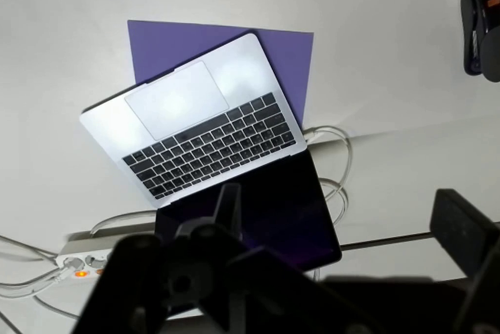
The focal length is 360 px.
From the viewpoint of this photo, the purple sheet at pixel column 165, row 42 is 50.8 centimetres away.
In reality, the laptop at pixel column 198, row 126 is 21.0 centimetres wide.
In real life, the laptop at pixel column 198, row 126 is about 30.5 centimetres long.
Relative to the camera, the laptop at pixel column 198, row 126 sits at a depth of 57.5 centimetres.
